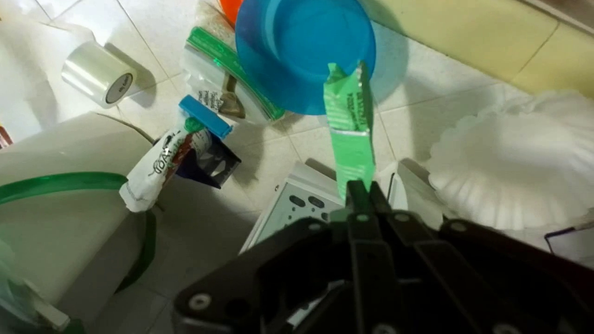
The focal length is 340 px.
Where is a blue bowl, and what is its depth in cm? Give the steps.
Position in the image: (298, 35)
Endpoints: (238, 57), (375, 57)
Apparent size = 375 - 238 = 137 px
Physical size ≈ 12.1 cm
Depth = focal length · physical size / apparent size = 340 · 12.1 / 137 = 30.0 cm
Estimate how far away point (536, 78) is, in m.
0.279
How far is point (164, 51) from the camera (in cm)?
37.6
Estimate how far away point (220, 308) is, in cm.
8.4
